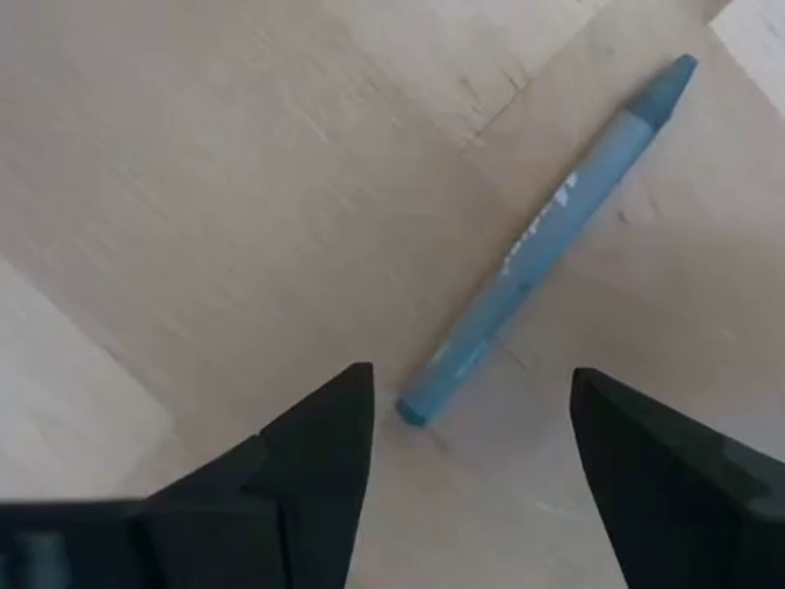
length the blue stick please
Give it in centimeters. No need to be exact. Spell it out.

Nine centimetres.

